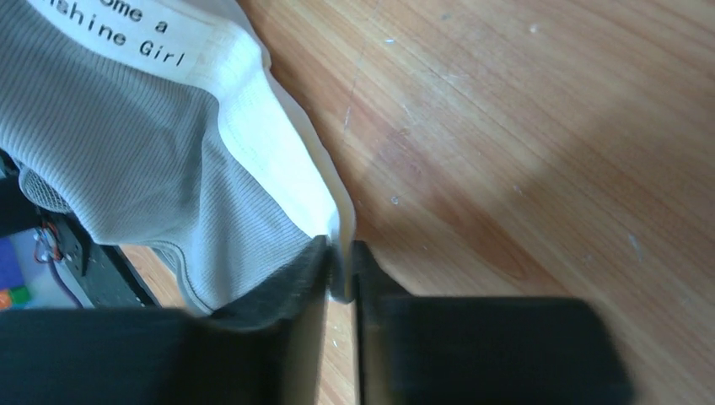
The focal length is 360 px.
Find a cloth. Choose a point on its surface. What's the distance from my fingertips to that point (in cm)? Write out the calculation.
Where the fingertips would meet: pixel (339, 244), depth ~ 14.9 cm
Cloth: pixel (120, 131), depth ~ 15.1 cm
Forward = object depth - fingertip depth = 15.1 - 14.9 = 0.2 cm
Right of the fingertips ~ -9.3 cm
Down from the fingertips ~ -4.7 cm
Total distance = sqrt(forward**2 + right**2 + down**2) = sqrt(0.2**2 + (-9.3)**2 + (-4.7)**2) = 10.4 cm
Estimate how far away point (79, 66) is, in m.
0.139
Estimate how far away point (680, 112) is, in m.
0.085
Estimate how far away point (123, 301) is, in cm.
36.8
